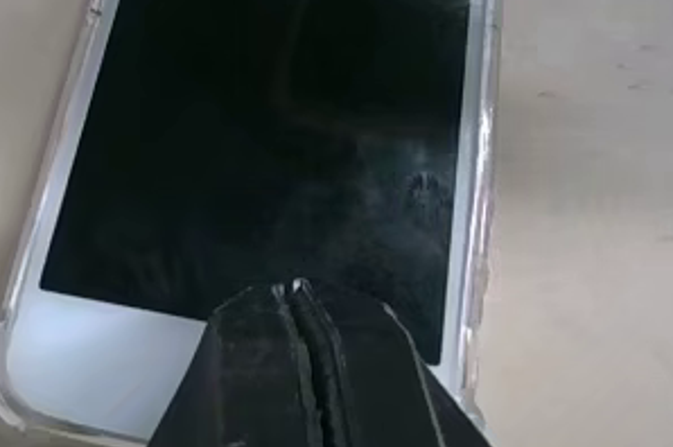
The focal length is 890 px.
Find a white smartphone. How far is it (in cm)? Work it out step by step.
Position in the image: (281, 93)
Edge pixels: (72, 70), (487, 150)
Apparent size = sqrt((487 - 72)^2 + (150 - 70)^2) = 423 px
Real size: about 5.7 cm
Distance = focal length * real size / apparent size = 890 * 5.7 / 423 = 12.0 cm
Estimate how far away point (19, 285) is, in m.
0.109
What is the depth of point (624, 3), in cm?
13.2
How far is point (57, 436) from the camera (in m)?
0.103
